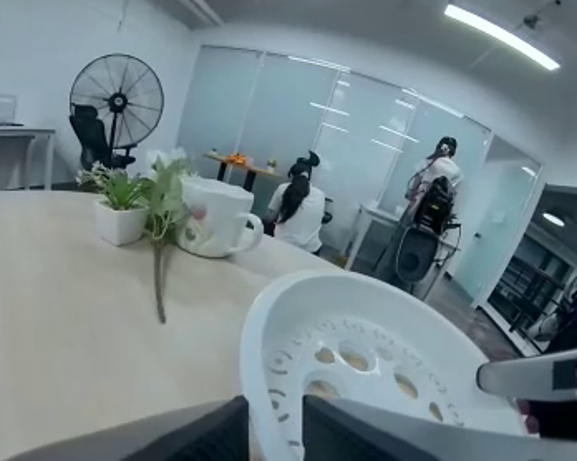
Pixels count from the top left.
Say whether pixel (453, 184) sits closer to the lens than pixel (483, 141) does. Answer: Yes
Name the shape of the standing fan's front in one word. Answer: Round
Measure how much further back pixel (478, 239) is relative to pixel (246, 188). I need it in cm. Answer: 68 cm
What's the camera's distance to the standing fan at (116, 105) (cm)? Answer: 178 cm
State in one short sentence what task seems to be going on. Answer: A gripper seems to be handling a white plastic basket on a table.
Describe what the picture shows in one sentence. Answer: A white basket with holes, a white mug and a small potted plant are on a light-coloured table, with two people, a black fan and glass panels in the room behind.
